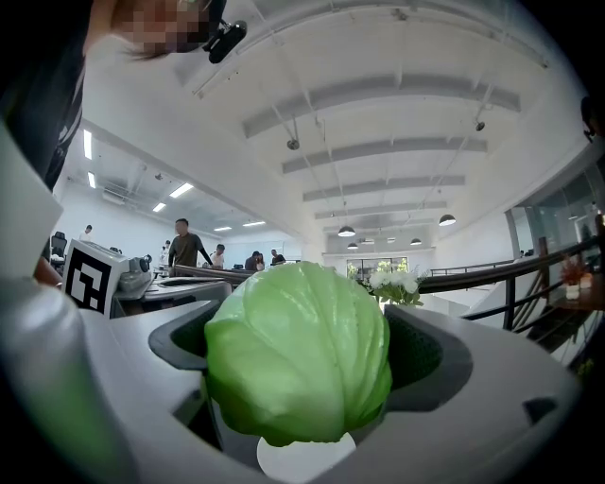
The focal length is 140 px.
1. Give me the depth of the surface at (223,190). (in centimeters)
209.4 cm
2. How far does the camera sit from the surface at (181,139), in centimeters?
135.3 cm
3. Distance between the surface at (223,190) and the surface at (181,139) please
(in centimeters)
98.0 cm
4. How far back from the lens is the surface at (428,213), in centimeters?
485.2 cm
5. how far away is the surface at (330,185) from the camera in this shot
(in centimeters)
444.7 cm
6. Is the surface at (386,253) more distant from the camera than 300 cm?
Yes
